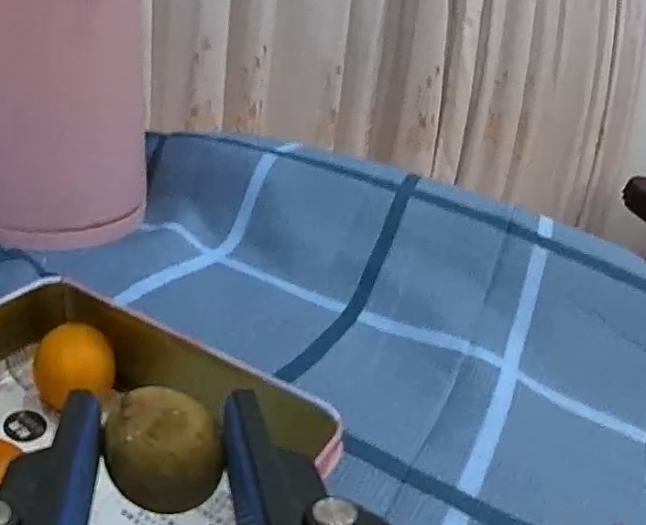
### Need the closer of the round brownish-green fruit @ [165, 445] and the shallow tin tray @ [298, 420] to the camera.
round brownish-green fruit

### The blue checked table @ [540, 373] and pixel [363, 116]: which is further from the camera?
pixel [363, 116]

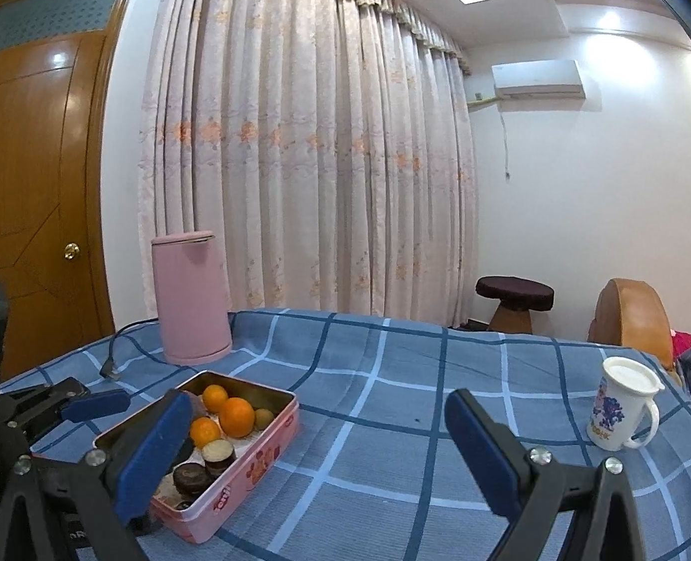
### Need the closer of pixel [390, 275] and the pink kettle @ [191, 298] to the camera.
pink kettle @ [191, 298]

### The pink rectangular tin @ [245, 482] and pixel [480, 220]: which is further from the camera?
pixel [480, 220]

